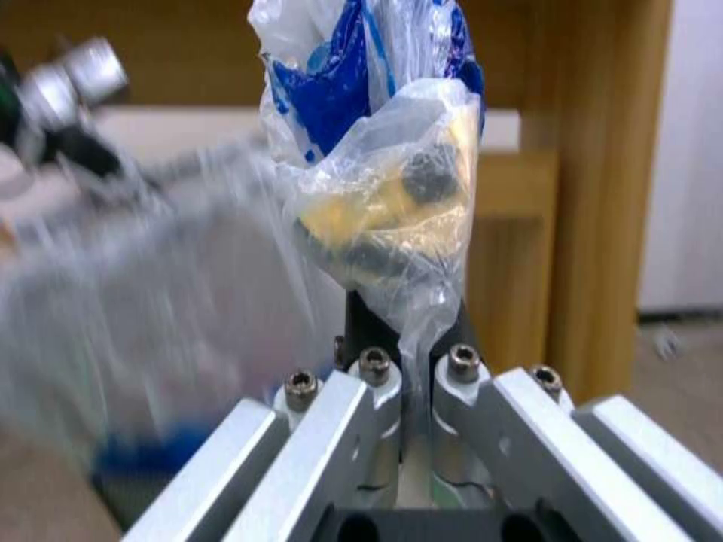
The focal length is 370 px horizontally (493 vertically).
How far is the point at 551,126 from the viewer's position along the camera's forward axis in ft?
2.59

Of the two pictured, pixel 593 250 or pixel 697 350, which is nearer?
pixel 593 250

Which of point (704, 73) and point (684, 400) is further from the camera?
point (704, 73)

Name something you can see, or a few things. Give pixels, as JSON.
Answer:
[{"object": "crumpled clear plastic bag", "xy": [376, 173]}]

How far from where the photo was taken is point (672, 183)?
4.377 ft

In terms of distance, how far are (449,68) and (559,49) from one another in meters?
0.78

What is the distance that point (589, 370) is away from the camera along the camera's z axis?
0.71m

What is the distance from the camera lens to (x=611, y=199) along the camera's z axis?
63.8 cm

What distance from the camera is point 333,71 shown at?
0.430 feet

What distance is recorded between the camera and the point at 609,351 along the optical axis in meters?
0.66

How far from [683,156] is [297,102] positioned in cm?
170.2

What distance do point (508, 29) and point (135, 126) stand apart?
3.333ft

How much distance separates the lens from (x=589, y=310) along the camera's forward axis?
0.70m

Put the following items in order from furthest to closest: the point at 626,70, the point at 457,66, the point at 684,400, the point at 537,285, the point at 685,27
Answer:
the point at 685,27
the point at 684,400
the point at 537,285
the point at 626,70
the point at 457,66

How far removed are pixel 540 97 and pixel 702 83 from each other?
94.1 cm

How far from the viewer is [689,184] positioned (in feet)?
4.41

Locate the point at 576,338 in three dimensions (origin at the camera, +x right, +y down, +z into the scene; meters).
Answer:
(0.437, 0.105, 0.744)

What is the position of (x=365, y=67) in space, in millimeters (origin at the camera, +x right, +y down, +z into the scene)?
(1, -54, 130)
